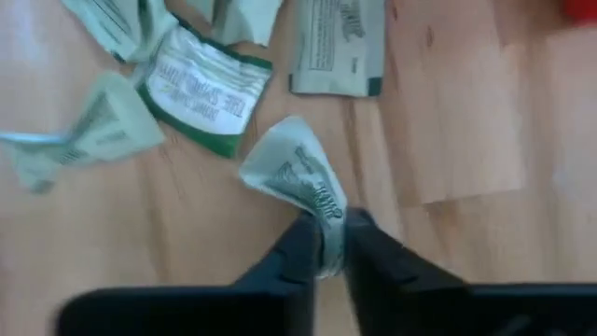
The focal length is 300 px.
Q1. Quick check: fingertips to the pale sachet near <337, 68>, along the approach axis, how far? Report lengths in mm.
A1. Approx. 12 millimetres

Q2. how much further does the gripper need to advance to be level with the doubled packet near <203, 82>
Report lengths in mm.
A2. Approx. 11 millimetres

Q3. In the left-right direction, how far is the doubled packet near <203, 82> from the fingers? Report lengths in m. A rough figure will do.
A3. Left by 0.04 metres

